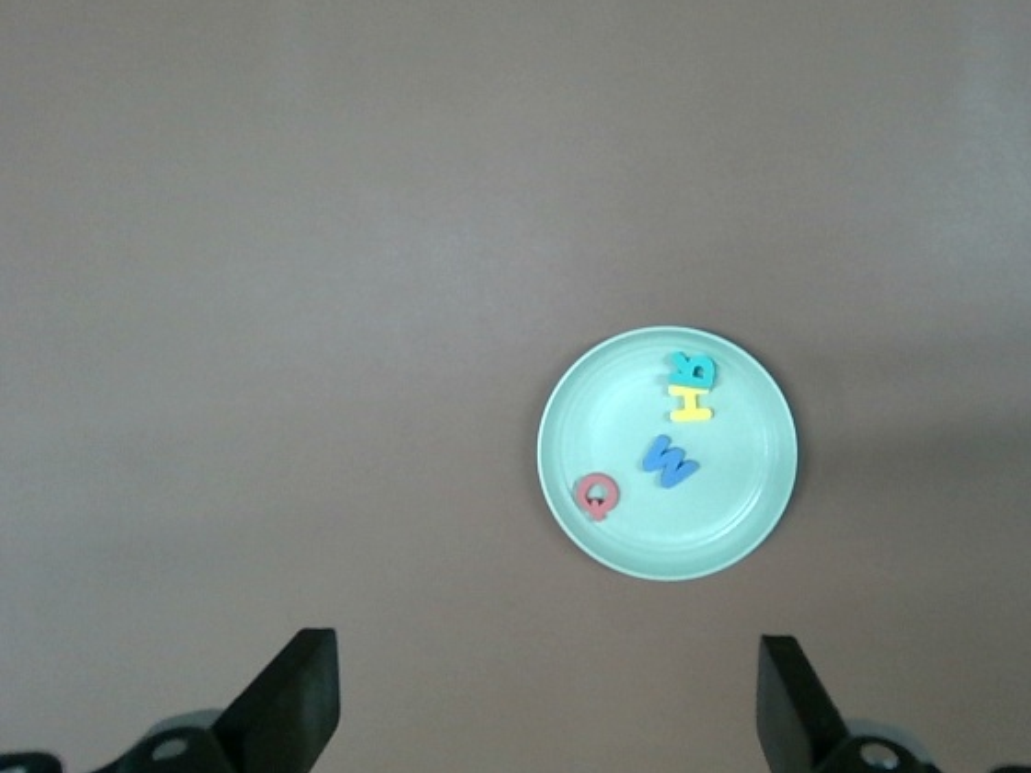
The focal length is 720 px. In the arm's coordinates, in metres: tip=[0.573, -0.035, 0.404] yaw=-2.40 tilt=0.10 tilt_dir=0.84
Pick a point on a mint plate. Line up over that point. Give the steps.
Mint plate: at (739, 505)
Where the gripper would land: (633, 429)
Gap right in the picture ≈ 0.083 m
Gap up in the picture ≈ -0.061 m
Picture right, in the arm's axes = (cos(yaw), sin(yaw)) = (cos(-2.40), sin(-2.40)) = (-0.737, -0.675)
Picture up, in the arm's axes = (-sin(yaw), cos(yaw)) = (0.675, -0.737)
Move = gap right × picture right + gap up × picture up = 0.083 × (-0.737, -0.675) + (-0.061) × (0.675, -0.737) = (-0.102, -0.011) m
Target = tip + move = (0.573, -0.035) + (-0.102, -0.011) = (0.471, -0.046) m
Length of the move = √((-0.102)² + (-0.011)²) = 0.103 m
Lined up before moving (within 0.02 m)? 0.103 ≥ 0.02, so no
